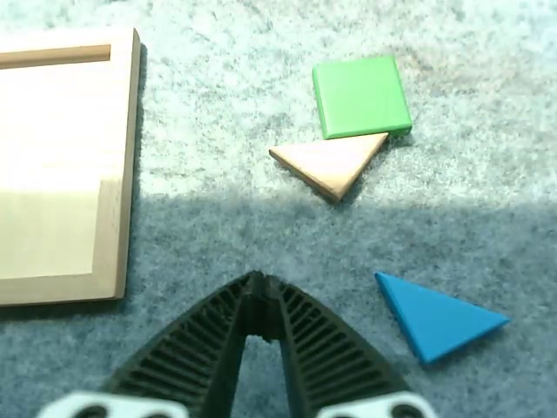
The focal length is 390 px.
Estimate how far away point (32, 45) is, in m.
0.18
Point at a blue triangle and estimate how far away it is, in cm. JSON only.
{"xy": [435, 318], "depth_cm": 13.8}
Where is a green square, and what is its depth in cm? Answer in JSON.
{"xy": [361, 97], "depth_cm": 16.2}
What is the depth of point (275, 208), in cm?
15.9
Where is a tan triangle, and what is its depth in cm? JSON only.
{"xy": [335, 165], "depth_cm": 15.4}
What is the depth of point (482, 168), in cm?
16.1
